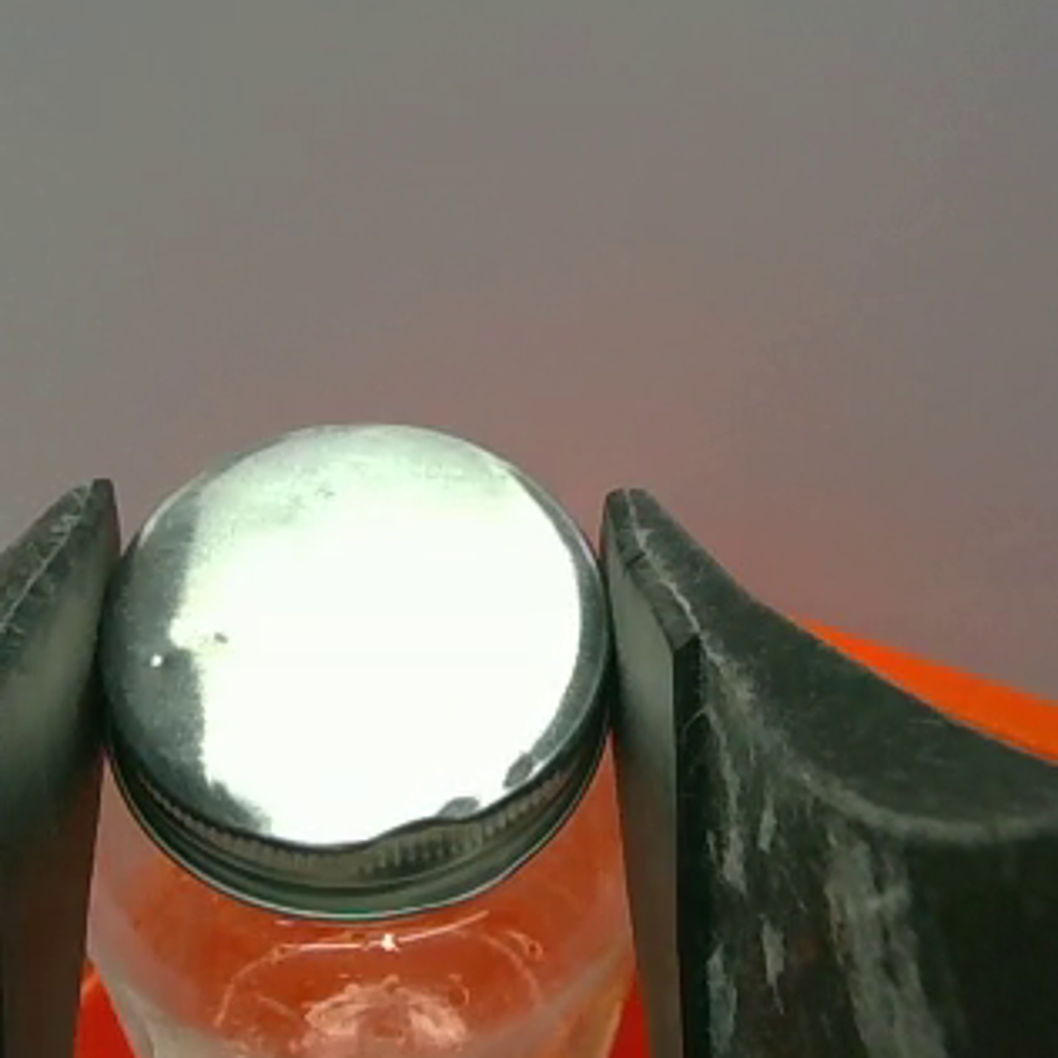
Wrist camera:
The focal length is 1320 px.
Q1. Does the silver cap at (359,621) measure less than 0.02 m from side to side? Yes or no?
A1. no

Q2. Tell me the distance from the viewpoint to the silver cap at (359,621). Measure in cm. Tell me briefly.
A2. The distance between the lens and the silver cap at (359,621) is 13.0 cm.

